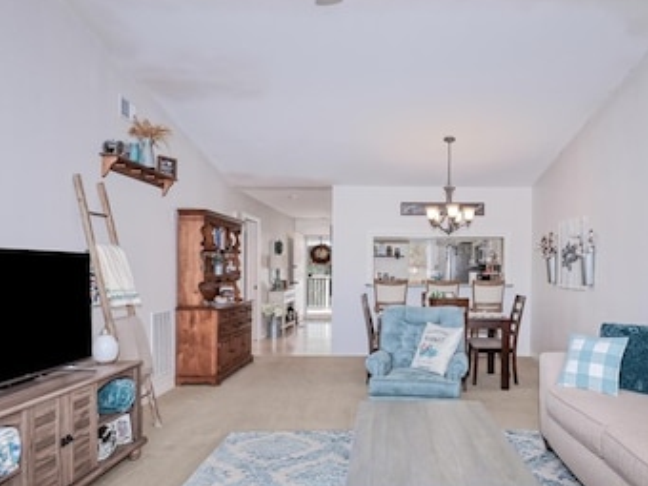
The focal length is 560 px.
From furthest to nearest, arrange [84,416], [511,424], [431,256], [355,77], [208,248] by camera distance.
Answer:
[431,256] > [208,248] > [355,77] > [511,424] > [84,416]

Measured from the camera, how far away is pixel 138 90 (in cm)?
547

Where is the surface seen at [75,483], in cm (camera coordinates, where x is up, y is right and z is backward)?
(-125, -127, -301)

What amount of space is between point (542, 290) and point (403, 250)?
254 centimetres

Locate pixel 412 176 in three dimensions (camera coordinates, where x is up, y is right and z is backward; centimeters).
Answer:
(91, 126, -781)

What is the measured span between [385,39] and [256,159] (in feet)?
10.4

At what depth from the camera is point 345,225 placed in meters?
8.30

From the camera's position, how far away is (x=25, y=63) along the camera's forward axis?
3.80 metres

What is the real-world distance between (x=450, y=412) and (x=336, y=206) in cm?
560

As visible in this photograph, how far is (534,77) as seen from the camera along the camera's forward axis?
4970mm

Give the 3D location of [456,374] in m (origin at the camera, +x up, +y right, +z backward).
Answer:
(-1.03, 1.04, -4.21)

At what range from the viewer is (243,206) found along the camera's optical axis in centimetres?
930

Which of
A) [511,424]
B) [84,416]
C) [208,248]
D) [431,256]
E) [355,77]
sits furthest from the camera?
[431,256]

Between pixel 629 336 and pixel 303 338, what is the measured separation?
24.8ft

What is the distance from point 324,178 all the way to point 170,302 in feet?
9.58

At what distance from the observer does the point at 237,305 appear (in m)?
6.92

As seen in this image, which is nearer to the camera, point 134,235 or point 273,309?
point 134,235

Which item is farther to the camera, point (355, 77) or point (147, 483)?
point (355, 77)

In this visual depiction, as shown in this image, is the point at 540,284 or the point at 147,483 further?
the point at 540,284

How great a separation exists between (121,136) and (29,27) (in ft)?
4.23

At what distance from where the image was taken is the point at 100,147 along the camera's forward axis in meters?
4.66

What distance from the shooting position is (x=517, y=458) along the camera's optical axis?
2.15m

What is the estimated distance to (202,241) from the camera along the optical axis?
21.0 ft
